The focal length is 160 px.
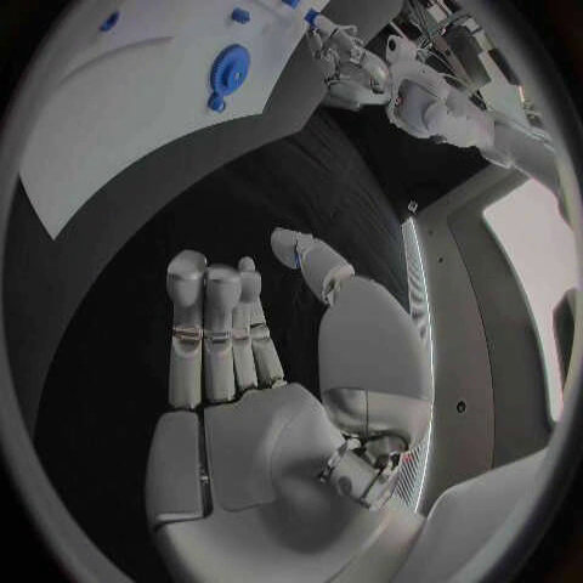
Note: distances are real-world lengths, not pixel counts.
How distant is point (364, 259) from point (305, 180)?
754mm

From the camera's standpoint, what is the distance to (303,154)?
3.907 ft

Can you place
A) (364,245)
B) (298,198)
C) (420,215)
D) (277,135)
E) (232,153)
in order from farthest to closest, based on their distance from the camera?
(420,215)
(364,245)
(298,198)
(277,135)
(232,153)

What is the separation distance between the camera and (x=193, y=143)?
7.90 inches

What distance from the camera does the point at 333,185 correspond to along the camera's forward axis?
1336 mm

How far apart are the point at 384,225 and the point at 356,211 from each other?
713mm

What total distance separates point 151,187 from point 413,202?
341.9cm

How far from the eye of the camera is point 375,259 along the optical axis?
1.50 metres

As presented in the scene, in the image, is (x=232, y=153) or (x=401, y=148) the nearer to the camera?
(x=232, y=153)

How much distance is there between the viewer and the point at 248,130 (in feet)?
1.02

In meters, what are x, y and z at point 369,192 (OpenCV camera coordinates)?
(1.086, -1.035, 1.832)

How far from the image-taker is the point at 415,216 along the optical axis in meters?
2.35

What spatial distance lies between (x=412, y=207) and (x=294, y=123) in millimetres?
2993

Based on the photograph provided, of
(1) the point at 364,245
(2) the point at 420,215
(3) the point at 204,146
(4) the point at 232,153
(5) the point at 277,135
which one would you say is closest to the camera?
(3) the point at 204,146

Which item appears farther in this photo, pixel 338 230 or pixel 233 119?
pixel 338 230

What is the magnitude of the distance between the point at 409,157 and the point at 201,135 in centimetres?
299.1

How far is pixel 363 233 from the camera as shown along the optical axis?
145.6 cm

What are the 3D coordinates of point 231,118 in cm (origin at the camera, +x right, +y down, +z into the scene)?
(-9.8, -24.5, 21.8)

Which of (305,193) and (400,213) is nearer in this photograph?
(305,193)

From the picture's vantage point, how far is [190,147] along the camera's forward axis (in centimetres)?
20.0

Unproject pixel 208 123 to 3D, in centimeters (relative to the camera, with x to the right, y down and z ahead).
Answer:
(-11.9, -20.4, 18.1)

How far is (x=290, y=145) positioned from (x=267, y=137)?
0.91 metres

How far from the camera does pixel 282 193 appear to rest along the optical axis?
967 mm
